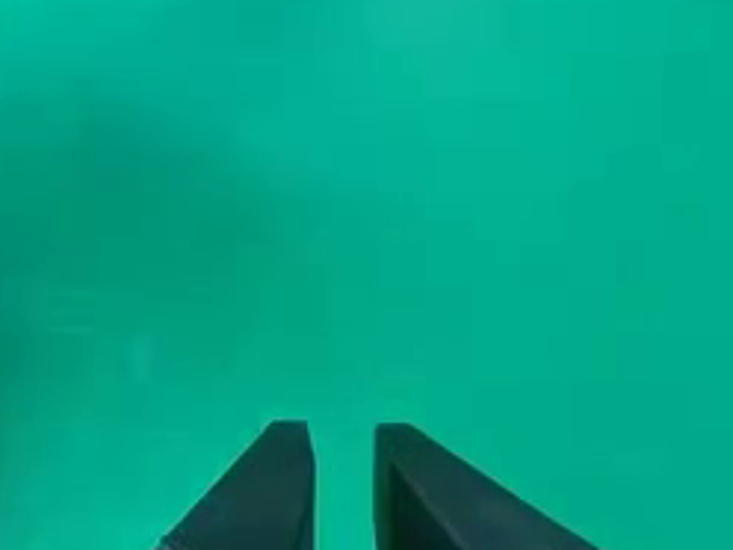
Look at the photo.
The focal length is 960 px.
[request] Estimate the camera's range to the spot at pixel 669,412.
[reply] 23.6 centimetres
[request] is the spot at pixel 193,356 closer than 10 centimetres to the camera
Return a boolean.
[reply] False
[request] Under 50 centimetres from the camera, the spot at pixel 158,368? Return a boolean.
[reply] True
[request] So is the spot at pixel 335,72 further from the camera than 50 centimetres, would you say? Return a boolean.
[reply] False
[request] Please tell me the depth of the spot at pixel 554,125 as seen from the camera.
[reply] 28.4 centimetres
[request] Where along the depth axis is the spot at pixel 329,45, counting from the camera?
[reply] 30.2 centimetres
